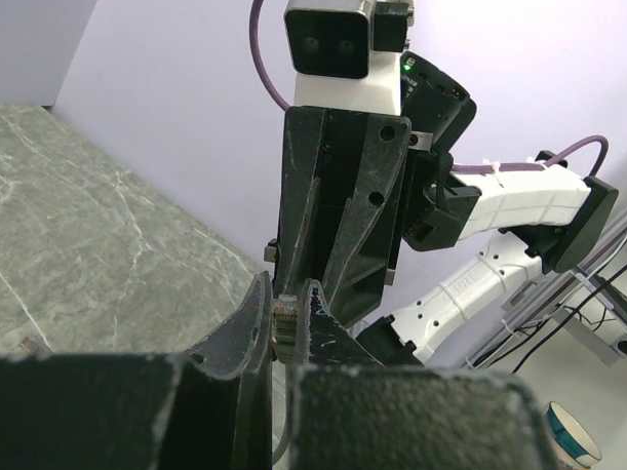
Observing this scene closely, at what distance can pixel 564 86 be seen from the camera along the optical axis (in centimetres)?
67.3

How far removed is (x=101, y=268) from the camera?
1.689 feet

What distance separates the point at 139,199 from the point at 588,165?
0.792 metres

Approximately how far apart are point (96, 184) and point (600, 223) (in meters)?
0.728

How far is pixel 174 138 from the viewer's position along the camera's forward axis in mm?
797

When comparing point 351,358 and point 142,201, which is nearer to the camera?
point 351,358

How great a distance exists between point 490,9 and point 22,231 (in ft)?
2.497

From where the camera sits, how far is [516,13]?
2.142 feet

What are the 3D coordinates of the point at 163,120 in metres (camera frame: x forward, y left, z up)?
(0.790, 0.296, 0.226)

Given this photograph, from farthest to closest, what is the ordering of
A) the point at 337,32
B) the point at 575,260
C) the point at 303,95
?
1. the point at 575,260
2. the point at 303,95
3. the point at 337,32

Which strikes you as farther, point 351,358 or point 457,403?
point 351,358

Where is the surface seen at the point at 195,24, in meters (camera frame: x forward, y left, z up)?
(0.729, 0.215, 0.385)

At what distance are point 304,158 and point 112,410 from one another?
177mm

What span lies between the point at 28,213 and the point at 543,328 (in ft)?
2.922

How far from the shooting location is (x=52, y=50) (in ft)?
2.385

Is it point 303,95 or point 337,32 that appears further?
point 303,95

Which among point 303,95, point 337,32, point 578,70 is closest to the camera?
point 337,32

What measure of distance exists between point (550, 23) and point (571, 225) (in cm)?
39.5

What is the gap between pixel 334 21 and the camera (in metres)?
0.184

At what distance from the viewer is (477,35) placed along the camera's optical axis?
0.670m

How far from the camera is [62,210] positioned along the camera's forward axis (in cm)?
56.1

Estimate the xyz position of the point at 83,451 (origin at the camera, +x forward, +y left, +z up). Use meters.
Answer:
(0.029, 0.017, -0.016)

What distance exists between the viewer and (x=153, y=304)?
20.52 inches
